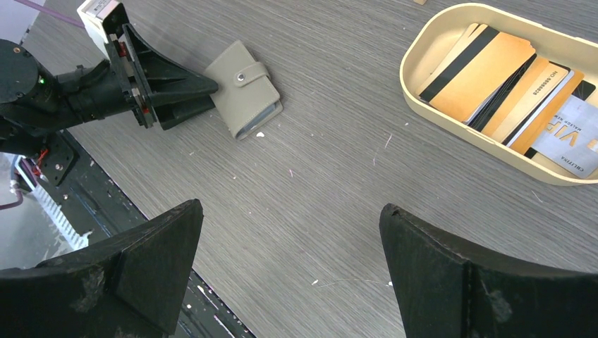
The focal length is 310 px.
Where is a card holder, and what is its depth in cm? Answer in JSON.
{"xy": [245, 98], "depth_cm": 36.7}
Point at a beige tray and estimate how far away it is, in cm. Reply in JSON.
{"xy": [570, 51], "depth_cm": 24.5}
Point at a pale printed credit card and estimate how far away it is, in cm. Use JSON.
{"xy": [565, 144], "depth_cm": 25.6}
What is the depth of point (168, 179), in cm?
42.4
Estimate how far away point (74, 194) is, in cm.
48.8
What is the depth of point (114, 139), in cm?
47.5
